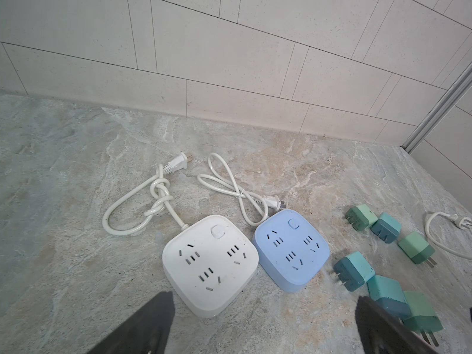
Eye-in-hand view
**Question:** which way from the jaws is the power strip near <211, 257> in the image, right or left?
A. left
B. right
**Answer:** A

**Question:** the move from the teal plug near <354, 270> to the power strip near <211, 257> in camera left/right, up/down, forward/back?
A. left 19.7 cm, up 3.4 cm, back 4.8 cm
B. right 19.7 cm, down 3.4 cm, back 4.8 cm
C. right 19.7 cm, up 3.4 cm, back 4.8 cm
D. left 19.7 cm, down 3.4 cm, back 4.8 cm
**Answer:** A

